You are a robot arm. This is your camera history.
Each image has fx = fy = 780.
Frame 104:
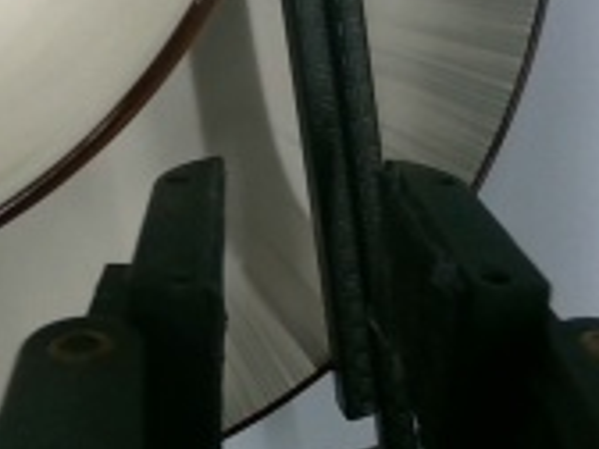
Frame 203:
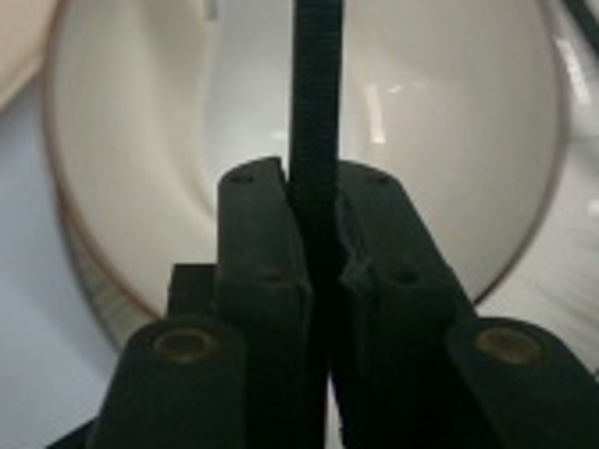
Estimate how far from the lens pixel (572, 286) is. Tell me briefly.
Roughly 246mm from the viewpoint.

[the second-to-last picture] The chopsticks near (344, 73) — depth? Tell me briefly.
The chopsticks near (344, 73) sits about 96mm away.

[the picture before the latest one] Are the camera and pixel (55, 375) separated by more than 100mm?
No.

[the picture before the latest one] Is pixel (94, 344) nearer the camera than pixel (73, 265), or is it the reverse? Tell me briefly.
Pixel (94, 344), it seems.

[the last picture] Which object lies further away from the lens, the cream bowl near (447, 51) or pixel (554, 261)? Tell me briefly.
That would be pixel (554, 261).

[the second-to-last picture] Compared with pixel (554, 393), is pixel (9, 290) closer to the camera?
No.

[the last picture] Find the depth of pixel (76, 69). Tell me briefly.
It's about 163mm away.

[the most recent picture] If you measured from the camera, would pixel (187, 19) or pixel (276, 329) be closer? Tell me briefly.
That would be pixel (276, 329).

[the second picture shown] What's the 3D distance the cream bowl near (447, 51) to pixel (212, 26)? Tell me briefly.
I get 64mm.

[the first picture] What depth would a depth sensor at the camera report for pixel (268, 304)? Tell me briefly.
142mm or so.

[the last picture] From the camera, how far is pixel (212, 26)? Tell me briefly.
178mm or so.

